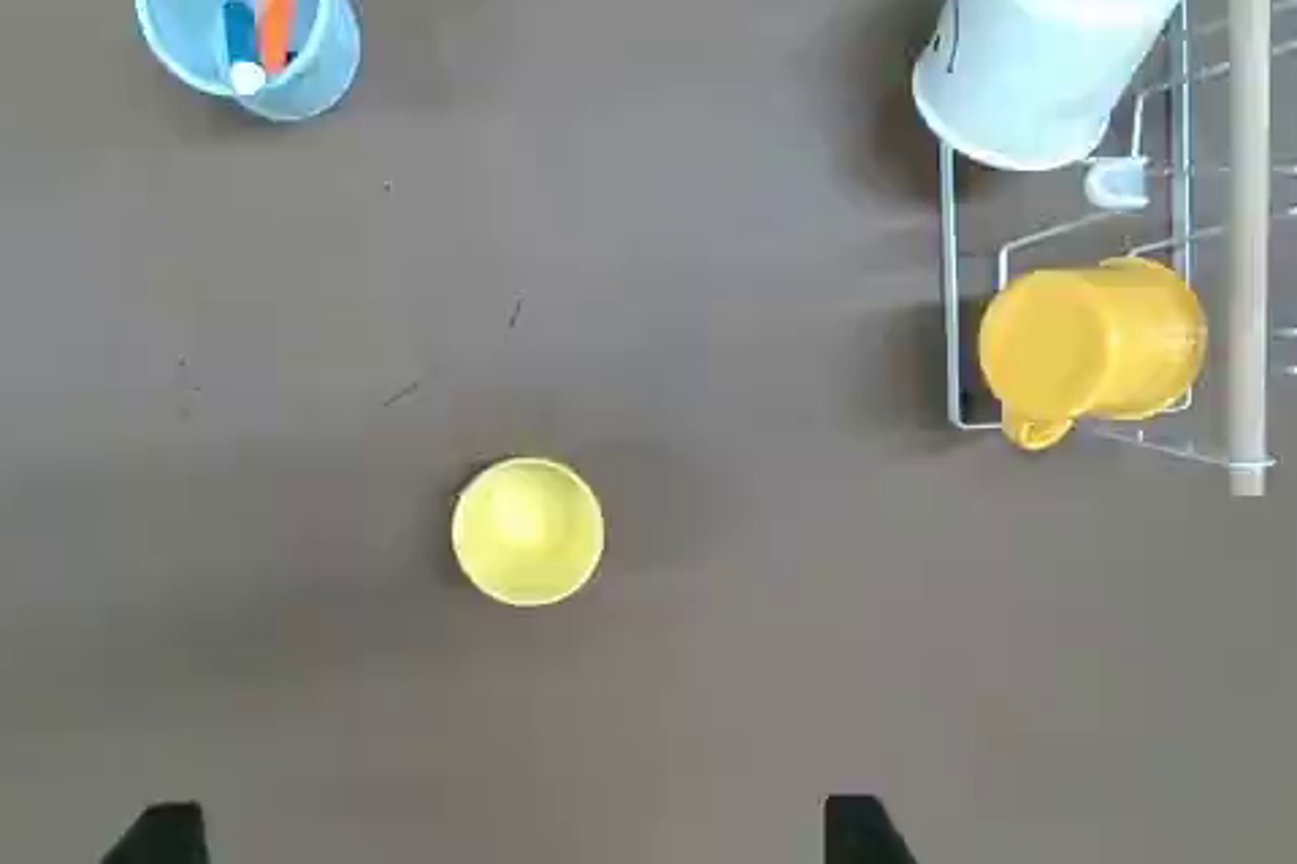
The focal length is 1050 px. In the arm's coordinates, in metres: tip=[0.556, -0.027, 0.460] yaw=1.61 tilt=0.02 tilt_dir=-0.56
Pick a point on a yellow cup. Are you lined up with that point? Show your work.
Yellow cup: pixel (1076, 342)
Going straight down, the gripper lands at: (578, 428)
Error right in the picture ≈ 0.214 m
Error up in the picture ≈ 0.054 m
Picture right, in the arm's axes = (cos(yaw), sin(yaw)) = (cos(1.61), sin(1.61)) = (-0.039, 0.999)
Picture up, in the arm's axes = (-sin(yaw), cos(yaw)) = (-0.999, -0.039)
Move = error right × picture right + error up × picture up = 0.214 × (-0.039, 0.999) + 0.054 × (-0.999, -0.039) = (-0.062, 0.212) m
New position = tip + move = (0.556, -0.027) + (-0.062, 0.212) = (0.494, 0.185) m
Length of the move = √((-0.062)² + 0.212²) = 0.221 m
Lined up (within 0.02 m)? 0.221 ≥ 0.02, so no
